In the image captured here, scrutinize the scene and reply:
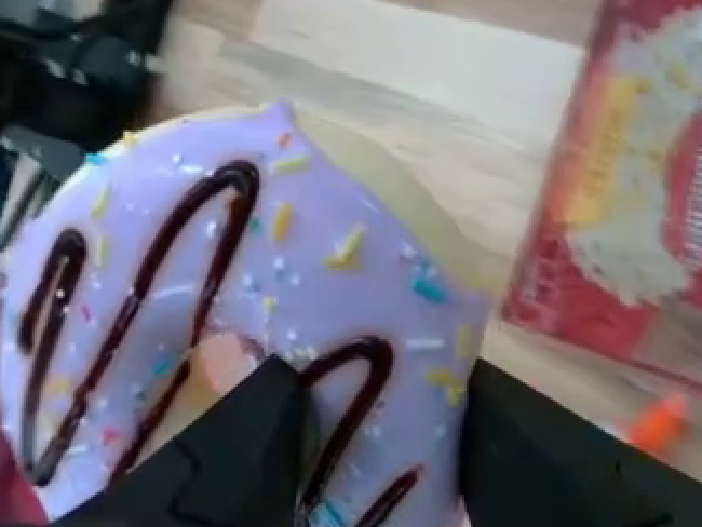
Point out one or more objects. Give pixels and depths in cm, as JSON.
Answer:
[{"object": "purple-frosted donut", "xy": [186, 325], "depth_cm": 9.8}]

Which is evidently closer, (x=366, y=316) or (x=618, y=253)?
(x=366, y=316)

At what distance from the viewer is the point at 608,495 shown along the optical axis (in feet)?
0.21

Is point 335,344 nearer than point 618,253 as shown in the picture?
Yes

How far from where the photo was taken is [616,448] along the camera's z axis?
0.247 feet

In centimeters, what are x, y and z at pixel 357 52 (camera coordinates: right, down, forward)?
(0.3, -12.1, 40.3)

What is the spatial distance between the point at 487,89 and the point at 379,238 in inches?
10.78

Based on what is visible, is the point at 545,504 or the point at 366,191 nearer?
the point at 545,504

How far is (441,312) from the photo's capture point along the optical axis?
0.09 meters

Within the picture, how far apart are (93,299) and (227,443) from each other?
0.04m

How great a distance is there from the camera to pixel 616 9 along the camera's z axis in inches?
11.53

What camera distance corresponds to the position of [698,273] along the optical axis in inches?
10.19

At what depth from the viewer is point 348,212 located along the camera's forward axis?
9.2 centimetres

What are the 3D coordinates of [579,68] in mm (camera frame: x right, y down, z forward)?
(101, -86, 316)

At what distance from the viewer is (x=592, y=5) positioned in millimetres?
316

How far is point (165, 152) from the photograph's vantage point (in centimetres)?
9.7

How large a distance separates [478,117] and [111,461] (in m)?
0.28
